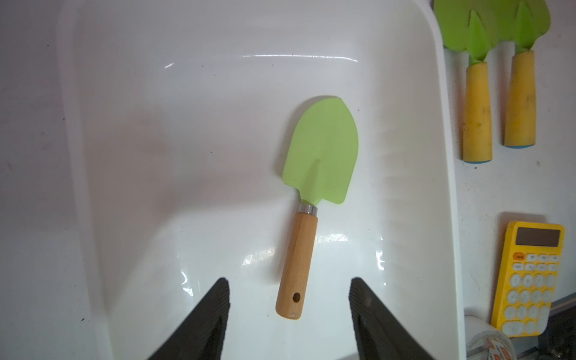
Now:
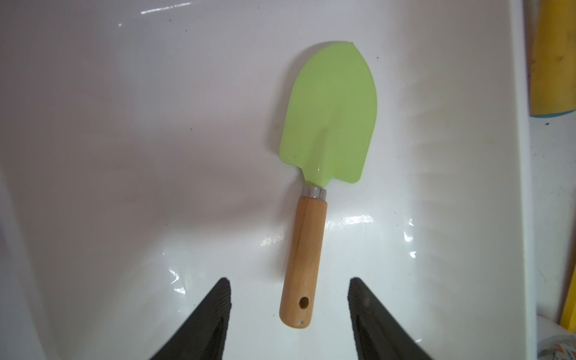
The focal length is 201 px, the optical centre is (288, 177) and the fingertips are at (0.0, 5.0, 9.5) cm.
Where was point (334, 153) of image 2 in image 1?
[324, 180]
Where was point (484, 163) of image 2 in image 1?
[429, 194]
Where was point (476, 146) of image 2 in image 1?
[424, 182]
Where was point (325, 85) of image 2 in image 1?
[320, 127]
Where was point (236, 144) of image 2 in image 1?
[248, 167]
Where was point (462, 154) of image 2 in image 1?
[415, 186]
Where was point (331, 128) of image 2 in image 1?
[323, 160]
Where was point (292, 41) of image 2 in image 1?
[297, 93]
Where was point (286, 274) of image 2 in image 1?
[283, 274]
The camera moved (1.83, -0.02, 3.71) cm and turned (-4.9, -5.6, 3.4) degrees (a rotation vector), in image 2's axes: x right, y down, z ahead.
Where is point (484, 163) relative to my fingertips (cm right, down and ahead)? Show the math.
Match in image 1: (429, 194)
Lens distortion: small
With the camera's turn undone = (429, 194) rotated by (4.9, 5.6, -3.4) degrees = (461, 168)
Shift in x = 461 − 484 = -23 px
Pixels from centre = 461 − 288 = 173 px
Depth = (focal length × move right − pixels from centre × move ahead) ÷ shift = (201 × 1.83 − 173 × 3.71) ÷ (-23) = (367.83 − 641.83) ÷ (-23) = -274 ÷ (-23) = 11.9 cm
Right of the camera = (x − centre x) × depth ÷ focal length = (484 − 288) × 11.9 ÷ 201 = 11.6 cm
Down from the camera = (y − centre y) × depth ÷ focal length = (163 − 177) × 11.9 ÷ 201 = -0.8 cm
From the fingertips = (right, down, depth) − fingertips = (11.6, -0.8, 11.9) − (0.0, 5.0, 9.5) = (11.6, -5.8, 2.4) cm
Between the fingers? no
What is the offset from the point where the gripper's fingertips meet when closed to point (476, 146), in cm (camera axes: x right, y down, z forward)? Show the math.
Match in image 1: (424, 182)
Lens distortion: small
With the camera's turn undone = (424, 182) rotated by (4.9, 5.6, -3.4) degrees = (455, 155)
Shift in x = 455 − 476 = -21 px
Pixels from centre = 455 − 288 = 167 px
Depth = (focal length × move right − pixels from centre × move ahead) ÷ shift = (201 × 1.83 − 167 × 3.71) ÷ (-21) = (367.83 − 619.57) ÷ (-21) = -251.74 ÷ (-21) = 12.0 cm
Right of the camera ≈ 11.3 cm
Down from the camera ≈ -1.7 cm
From the fingertips = (right, down, depth) − fingertips = (11.3, -1.7, 12.0) − (0.0, 5.0, 9.5) = (11.3, -6.7, 2.5) cm
Between the fingers? no
